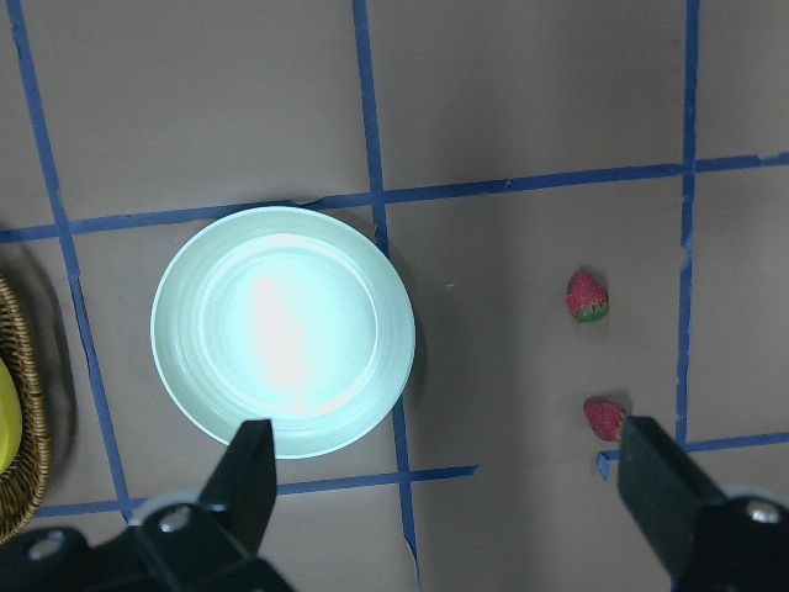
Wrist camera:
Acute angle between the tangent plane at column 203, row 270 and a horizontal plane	20 deg
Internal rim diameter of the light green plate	187 mm
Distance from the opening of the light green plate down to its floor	16 mm
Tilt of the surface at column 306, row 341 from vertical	89 deg
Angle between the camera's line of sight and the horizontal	76 deg
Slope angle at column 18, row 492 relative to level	32 deg
